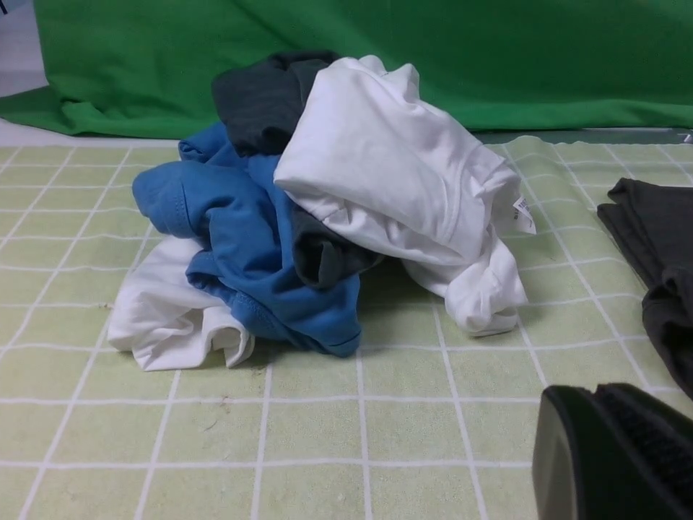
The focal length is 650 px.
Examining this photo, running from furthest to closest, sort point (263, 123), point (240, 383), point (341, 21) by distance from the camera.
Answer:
point (341, 21)
point (263, 123)
point (240, 383)

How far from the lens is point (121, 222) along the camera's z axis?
46.9 cm

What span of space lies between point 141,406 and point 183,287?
0.069m

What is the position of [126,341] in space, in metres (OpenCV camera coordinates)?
(-0.115, 0.043, 0.341)

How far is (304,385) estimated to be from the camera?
33.3 cm

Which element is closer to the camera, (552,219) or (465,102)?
(552,219)

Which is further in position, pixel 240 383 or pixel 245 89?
pixel 245 89

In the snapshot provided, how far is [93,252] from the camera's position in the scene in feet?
1.428

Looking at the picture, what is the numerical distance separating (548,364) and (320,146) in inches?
6.68

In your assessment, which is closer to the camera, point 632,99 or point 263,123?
point 263,123

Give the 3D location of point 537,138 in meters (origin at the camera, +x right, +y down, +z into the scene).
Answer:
(0.172, -0.110, 0.592)

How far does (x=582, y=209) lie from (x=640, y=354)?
16.2cm

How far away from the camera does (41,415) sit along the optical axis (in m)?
0.313

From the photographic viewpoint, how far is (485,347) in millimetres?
359

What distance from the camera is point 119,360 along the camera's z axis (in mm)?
346

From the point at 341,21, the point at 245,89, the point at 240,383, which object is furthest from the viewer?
the point at 341,21

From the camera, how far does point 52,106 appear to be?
2.096 ft

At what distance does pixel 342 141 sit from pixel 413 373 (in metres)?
0.132

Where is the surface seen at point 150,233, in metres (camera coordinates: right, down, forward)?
(-0.137, -0.018, 0.456)

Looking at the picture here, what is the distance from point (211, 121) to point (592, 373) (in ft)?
1.420

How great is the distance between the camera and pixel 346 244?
353 mm

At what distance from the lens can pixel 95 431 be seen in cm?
30.5

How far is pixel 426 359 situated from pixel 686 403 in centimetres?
12.7
